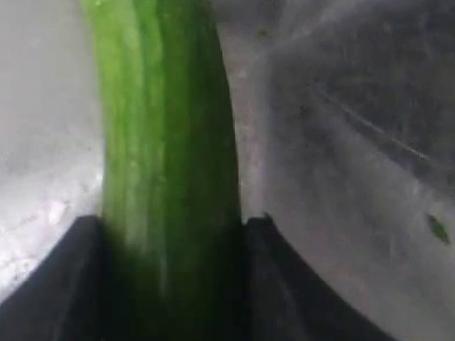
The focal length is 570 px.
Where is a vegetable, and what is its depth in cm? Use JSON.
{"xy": [175, 315], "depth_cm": 9.9}
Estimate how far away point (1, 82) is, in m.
0.132
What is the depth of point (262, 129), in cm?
13.8
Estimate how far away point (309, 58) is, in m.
0.144
